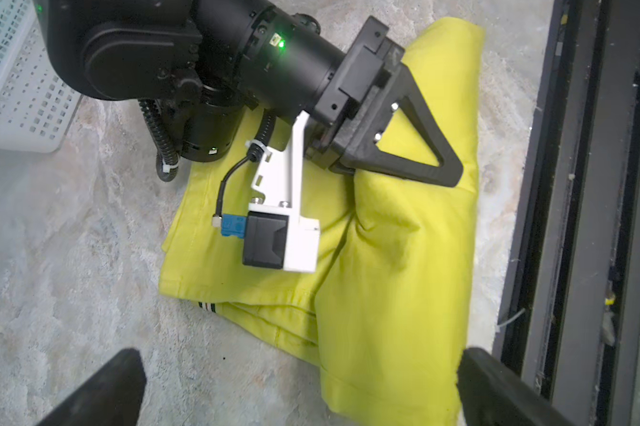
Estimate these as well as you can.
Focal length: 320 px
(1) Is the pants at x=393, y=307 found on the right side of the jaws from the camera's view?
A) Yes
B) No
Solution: A
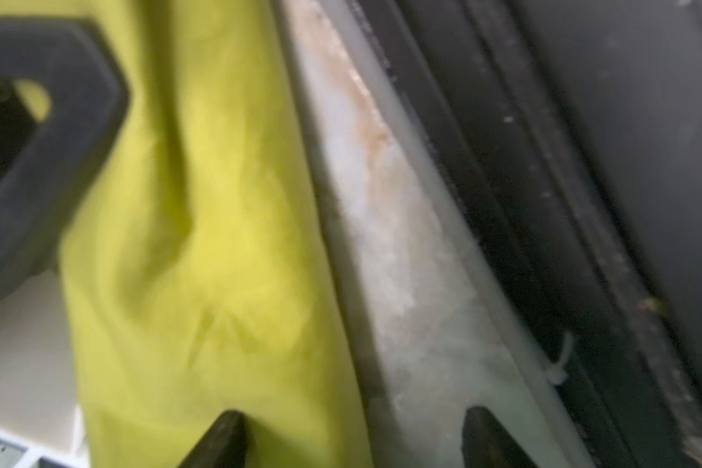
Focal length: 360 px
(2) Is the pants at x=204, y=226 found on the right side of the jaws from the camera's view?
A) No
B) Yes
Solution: A
